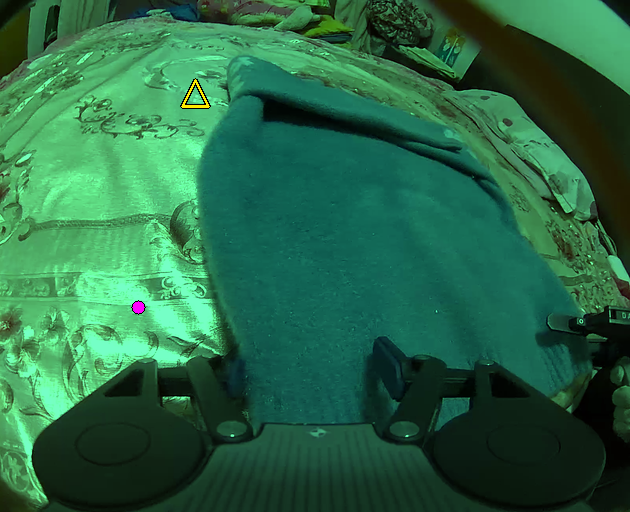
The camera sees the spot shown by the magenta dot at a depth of 0.14 m.
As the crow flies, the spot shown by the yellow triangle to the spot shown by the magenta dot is 0.30 m.
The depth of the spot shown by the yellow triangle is 0.30 m.
